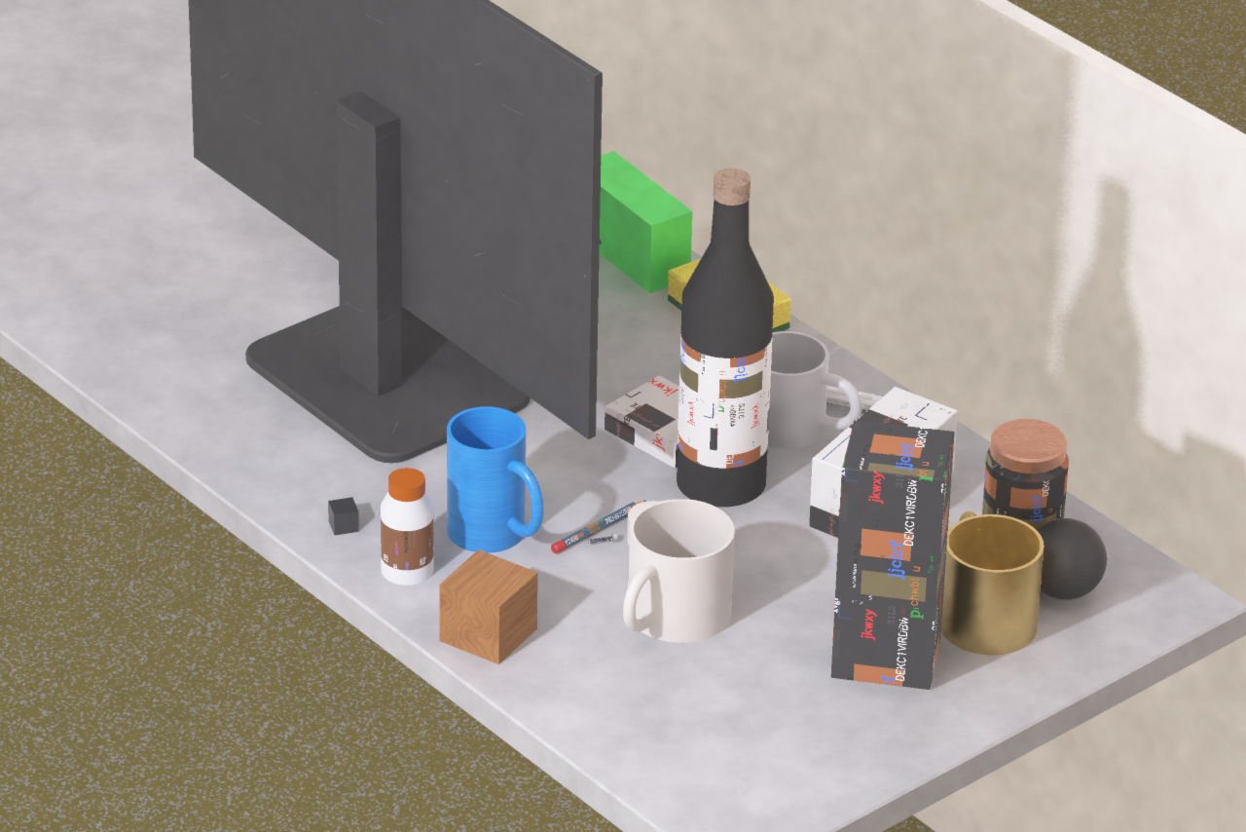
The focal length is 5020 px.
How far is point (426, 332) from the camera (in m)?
4.417
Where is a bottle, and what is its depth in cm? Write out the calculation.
Pixel: (407, 529)
Opposite edges: (406, 468), (406, 585)
Span in the image = 585 - 468 = 117 px
Real span ≈ 10.0 cm
Depth = focal length × real span / span in the image = 5020 × 10.0 / 117 = 429.1 cm
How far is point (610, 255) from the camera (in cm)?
453.1
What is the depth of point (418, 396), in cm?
433.5
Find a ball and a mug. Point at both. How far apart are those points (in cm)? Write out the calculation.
Ball: pixel (1071, 558), depth ≈ 408.1 cm
Mug: pixel (803, 392), depth ≈ 426.6 cm
Offset in the image plane ≈ 25.1 cm
Depth offset = 426.6 - 408.1 = 18.5 cm
Total distance = √(offset in the image plane² + depth offset²) = √(25.1² + 18.5²) = 31.2 cm
